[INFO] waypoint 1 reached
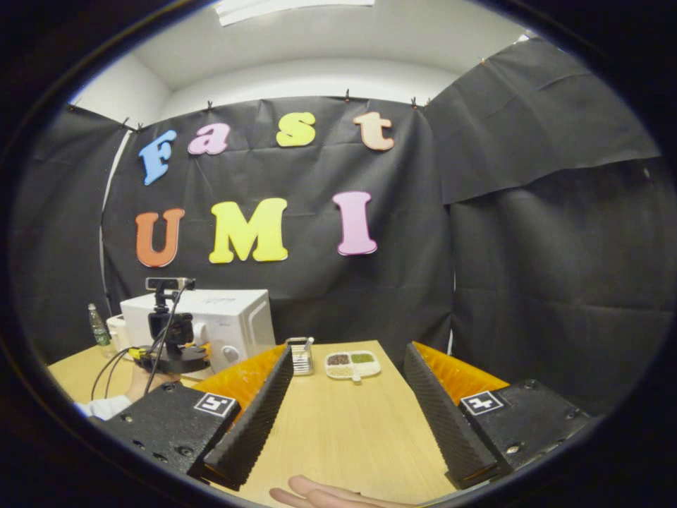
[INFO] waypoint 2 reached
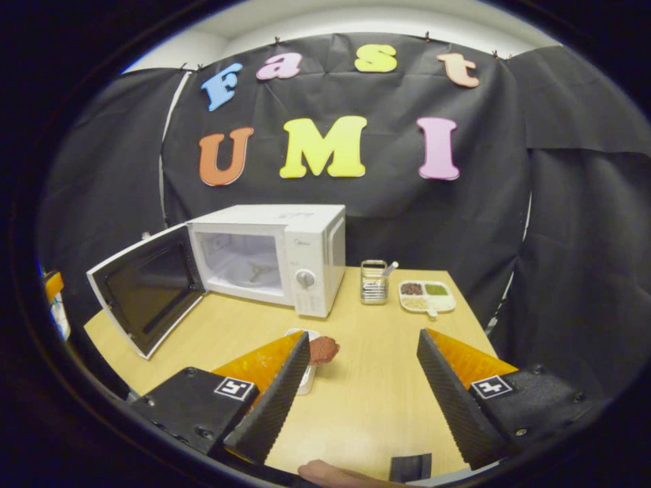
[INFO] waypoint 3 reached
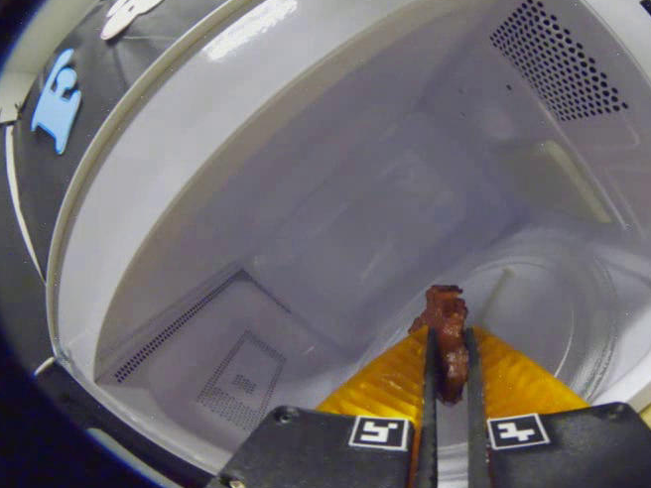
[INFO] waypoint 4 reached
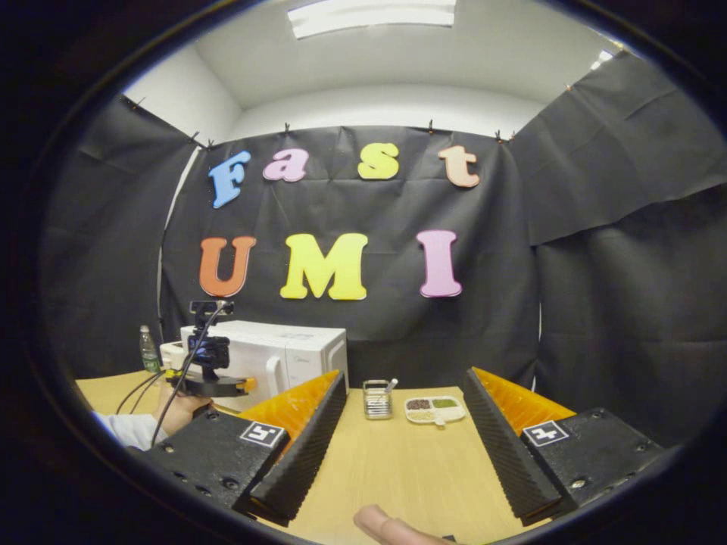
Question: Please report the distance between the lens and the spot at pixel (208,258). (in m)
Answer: 0.956 m

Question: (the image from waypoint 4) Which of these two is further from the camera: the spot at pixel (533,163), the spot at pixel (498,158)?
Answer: The spot at pixel (498,158)

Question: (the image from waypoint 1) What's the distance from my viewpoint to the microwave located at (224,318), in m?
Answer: 0.454 m

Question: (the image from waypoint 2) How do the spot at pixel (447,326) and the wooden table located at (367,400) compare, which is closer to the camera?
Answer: The wooden table located at (367,400)

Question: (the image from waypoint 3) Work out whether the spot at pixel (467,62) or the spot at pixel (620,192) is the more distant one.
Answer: The spot at pixel (467,62)

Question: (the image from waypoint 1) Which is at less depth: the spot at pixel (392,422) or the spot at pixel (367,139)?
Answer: The spot at pixel (392,422)

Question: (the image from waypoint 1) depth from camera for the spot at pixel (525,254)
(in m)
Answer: 0.560 m

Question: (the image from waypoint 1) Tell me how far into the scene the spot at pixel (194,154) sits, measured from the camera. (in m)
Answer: 0.870 m

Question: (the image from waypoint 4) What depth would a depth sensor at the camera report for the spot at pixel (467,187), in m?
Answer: 0.986 m

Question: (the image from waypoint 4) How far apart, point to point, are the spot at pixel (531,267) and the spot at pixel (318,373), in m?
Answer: 0.962 m

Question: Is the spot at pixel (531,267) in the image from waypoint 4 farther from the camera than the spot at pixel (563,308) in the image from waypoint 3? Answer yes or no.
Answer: Yes

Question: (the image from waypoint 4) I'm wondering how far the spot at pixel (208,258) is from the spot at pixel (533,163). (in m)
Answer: 1.598 m

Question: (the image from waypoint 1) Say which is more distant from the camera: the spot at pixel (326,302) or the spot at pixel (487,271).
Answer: The spot at pixel (326,302)

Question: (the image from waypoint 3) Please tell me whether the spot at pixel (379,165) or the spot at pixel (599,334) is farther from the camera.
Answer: The spot at pixel (379,165)

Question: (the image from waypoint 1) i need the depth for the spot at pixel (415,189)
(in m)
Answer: 0.971 m

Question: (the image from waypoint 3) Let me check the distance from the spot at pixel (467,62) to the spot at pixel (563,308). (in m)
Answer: 0.174 m

